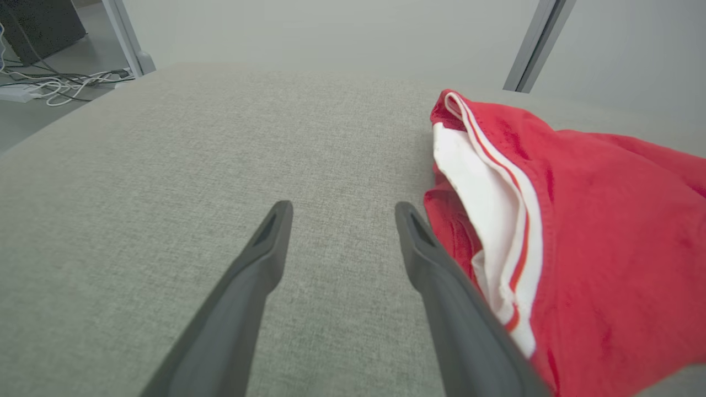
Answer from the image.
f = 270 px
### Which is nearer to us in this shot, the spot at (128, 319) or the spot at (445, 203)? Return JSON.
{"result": "spot at (128, 319)"}

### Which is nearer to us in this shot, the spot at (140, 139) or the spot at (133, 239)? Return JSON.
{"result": "spot at (133, 239)"}

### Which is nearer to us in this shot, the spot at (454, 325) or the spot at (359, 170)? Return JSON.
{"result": "spot at (454, 325)"}

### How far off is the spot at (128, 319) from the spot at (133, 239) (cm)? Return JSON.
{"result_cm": 5.0}

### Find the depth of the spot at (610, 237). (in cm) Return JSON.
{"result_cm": 14.6}

